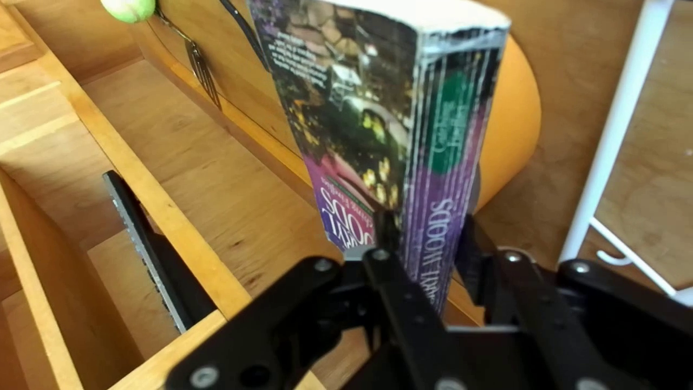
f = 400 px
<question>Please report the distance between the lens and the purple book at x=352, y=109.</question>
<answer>approx. 14.2cm</answer>
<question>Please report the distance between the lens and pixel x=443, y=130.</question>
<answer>approx. 11.7cm</answer>
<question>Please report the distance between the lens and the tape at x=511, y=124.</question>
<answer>approx. 17.3cm</answer>
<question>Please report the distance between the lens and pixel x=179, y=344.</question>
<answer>approx. 21.3cm</answer>
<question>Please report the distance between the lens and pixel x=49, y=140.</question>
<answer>approx. 35.1cm</answer>
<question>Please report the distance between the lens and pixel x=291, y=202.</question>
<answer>approx. 45.7cm</answer>
